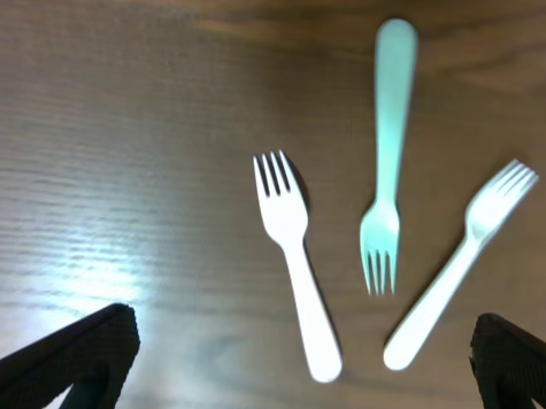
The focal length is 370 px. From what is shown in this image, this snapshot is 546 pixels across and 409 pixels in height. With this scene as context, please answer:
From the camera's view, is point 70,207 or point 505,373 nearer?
point 505,373

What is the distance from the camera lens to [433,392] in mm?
274

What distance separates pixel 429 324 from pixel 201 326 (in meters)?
0.15

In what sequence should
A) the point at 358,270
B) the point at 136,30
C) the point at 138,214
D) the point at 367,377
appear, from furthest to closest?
the point at 367,377
the point at 358,270
the point at 138,214
the point at 136,30

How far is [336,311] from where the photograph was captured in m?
0.25

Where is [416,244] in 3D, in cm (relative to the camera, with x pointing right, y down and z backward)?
(9.6, 2.6, -24.1)

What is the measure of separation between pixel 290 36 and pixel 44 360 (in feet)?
0.61

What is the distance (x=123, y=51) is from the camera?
19.7cm

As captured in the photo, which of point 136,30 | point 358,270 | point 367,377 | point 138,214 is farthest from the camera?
point 367,377

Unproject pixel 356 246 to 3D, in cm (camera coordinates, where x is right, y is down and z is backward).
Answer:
(5.4, 2.7, -23.7)

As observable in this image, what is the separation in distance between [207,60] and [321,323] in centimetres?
17.6

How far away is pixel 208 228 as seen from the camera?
22.4 centimetres

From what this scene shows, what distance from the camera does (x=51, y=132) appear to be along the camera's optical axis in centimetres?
20.3

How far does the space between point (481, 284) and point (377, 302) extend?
78 millimetres

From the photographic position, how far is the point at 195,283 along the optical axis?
23.3 cm

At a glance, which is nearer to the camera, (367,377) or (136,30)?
(136,30)

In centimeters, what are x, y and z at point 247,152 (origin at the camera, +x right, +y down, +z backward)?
(-1.4, -3.0, -21.6)

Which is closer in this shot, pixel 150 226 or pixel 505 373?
pixel 505 373

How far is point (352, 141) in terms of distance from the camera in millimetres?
220

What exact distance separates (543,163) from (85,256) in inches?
11.60

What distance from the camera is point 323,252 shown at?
23.6 centimetres

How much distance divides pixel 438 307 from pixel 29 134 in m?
0.27

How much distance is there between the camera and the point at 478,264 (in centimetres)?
25.0
